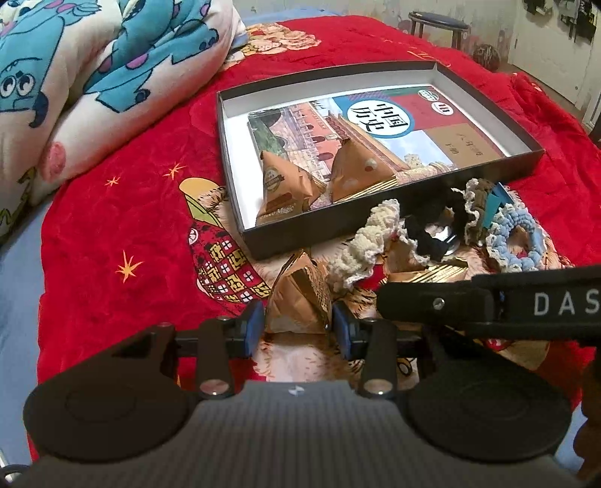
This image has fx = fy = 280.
How far into the scene is the point at [465, 314], counting from the camera? 7.4 cm
what is distance of the point at [235, 127] to the camera 30.2 cm
quick q: the point at [86, 332] under 8 cm from the cam? no
Depth check: which is nearer the camera, the point at [113, 81] or the point at [115, 287]? the point at [115, 287]
What's the distance from my viewpoint to the point at [388, 259]? 18.2 cm
